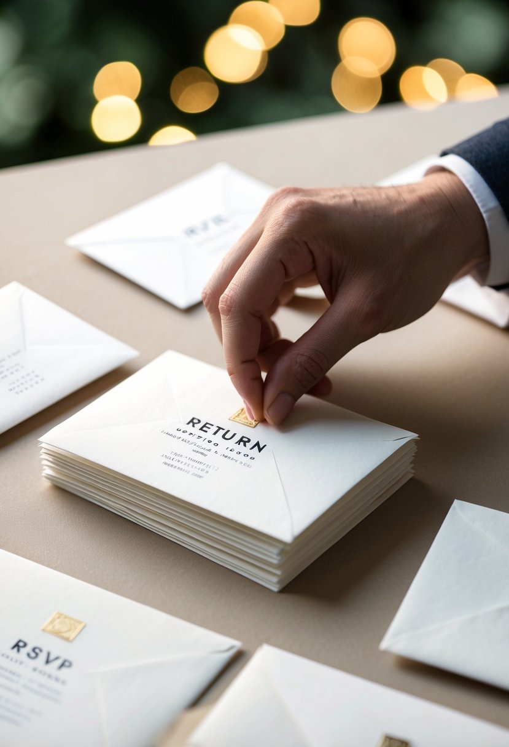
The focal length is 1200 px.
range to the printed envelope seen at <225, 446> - 52.5 cm
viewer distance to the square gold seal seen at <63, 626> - 47.1 cm
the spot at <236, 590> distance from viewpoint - 49.0 cm
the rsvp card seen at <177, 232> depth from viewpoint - 70.2 cm
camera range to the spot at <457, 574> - 48.5 cm
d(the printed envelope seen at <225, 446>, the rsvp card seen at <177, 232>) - 21.3 cm
